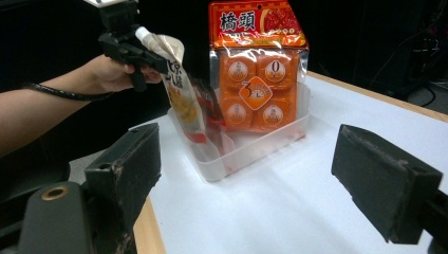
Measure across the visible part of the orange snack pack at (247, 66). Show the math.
Real span ≈ 17.8 cm
Opposite edges: (210, 67), (305, 65)
Span in pixels = √((305 - 210)² + (67 - 65)²) = 95 px
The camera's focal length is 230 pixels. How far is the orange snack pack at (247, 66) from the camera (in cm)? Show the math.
Depth = focal length × real span / span in pixels = 230 × 17.8 / 95 = 43.1 cm
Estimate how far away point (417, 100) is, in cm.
151.4
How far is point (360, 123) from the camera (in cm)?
43.8
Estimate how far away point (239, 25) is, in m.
0.429
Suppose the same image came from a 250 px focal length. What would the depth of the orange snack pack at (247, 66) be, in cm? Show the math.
Depth = focal length × real span / span in pixels = 250 × 17.8 / 95 = 46.8 cm
